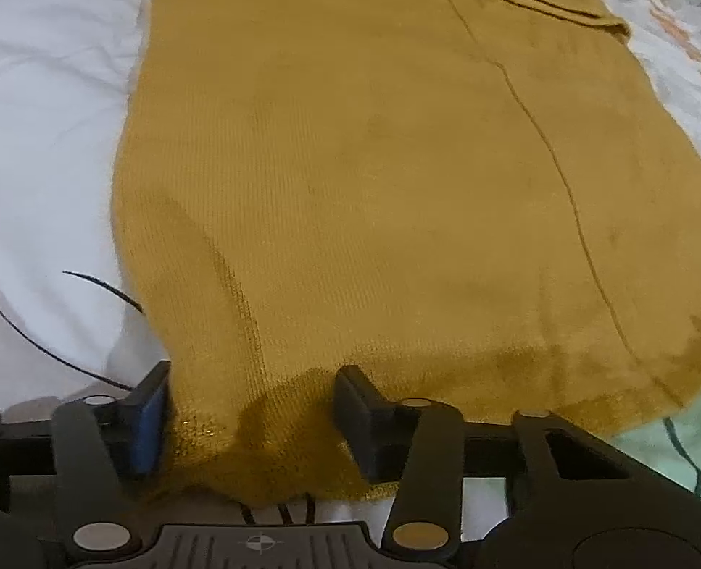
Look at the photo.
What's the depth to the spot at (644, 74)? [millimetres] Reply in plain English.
The spot at (644, 74) lies at roughly 401 millimetres from the camera.
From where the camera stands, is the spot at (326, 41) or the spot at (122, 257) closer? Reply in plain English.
Depth-wise, of the spot at (326, 41) and the spot at (122, 257), the nearer is the spot at (122, 257).
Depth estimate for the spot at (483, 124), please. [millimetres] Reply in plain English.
Along the camera's viewing axis, the spot at (483, 124) is 260 millimetres out.
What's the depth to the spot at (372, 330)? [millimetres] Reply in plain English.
The estimated depth of the spot at (372, 330) from the camera is 174 millimetres.
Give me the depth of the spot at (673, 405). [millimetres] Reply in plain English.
The camera sees the spot at (673, 405) at a depth of 206 millimetres.
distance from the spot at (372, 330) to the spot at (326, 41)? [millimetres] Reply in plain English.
The estimated distance from the spot at (326, 41) to the spot at (372, 330) is 155 millimetres.
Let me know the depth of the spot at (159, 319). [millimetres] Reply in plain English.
The spot at (159, 319) has a depth from the camera of 147 millimetres.
